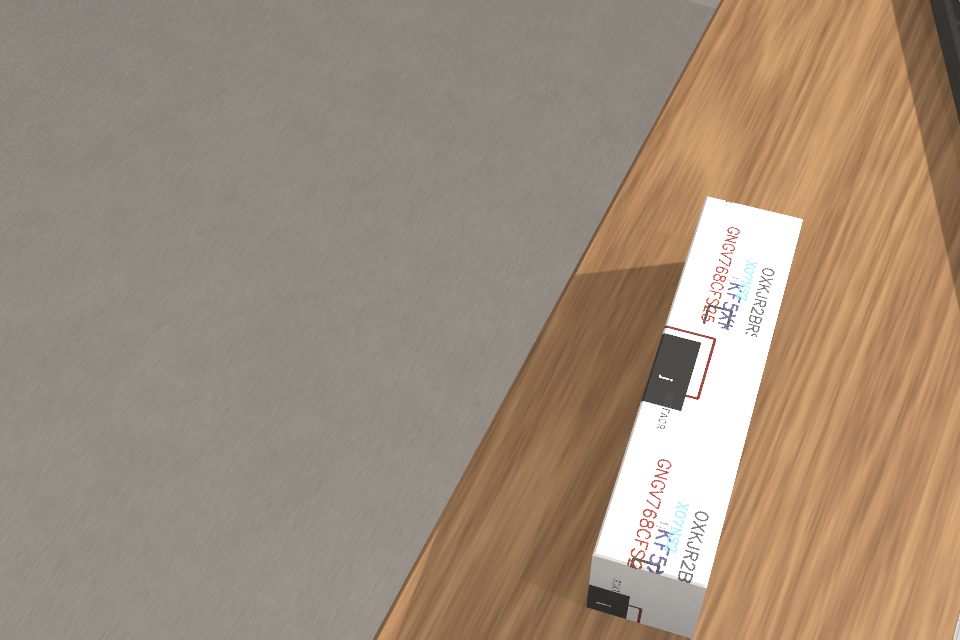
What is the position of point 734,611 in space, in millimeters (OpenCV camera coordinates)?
(94, 108, 537)

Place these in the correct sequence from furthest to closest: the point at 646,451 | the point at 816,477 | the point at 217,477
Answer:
the point at 217,477 > the point at 816,477 > the point at 646,451

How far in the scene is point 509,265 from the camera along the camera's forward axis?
5.971 ft

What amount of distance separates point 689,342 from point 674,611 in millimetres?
104

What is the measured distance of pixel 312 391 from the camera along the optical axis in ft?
5.61

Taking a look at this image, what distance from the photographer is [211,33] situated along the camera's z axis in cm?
207.5

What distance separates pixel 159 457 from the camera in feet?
5.44

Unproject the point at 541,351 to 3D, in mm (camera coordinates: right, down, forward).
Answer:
(26, 13, 607)

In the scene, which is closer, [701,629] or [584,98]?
[701,629]

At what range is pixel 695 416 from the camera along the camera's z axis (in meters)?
0.54

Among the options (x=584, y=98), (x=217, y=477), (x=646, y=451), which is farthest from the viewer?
(x=584, y=98)

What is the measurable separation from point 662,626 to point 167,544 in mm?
1148

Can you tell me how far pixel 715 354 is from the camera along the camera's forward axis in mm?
552

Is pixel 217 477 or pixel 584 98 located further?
pixel 584 98

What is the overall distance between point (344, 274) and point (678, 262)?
3.961ft

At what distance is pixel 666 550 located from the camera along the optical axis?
19.83 inches

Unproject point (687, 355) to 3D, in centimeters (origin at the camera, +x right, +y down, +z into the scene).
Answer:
(7.9, 1.4, 55.2)

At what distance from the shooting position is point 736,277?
574 mm

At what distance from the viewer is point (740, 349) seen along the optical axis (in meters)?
0.55

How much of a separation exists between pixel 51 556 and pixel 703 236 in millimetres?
1182

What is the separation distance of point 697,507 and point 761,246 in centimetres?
12.4

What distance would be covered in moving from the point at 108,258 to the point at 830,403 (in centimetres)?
138.9

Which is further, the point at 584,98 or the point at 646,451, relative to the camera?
the point at 584,98
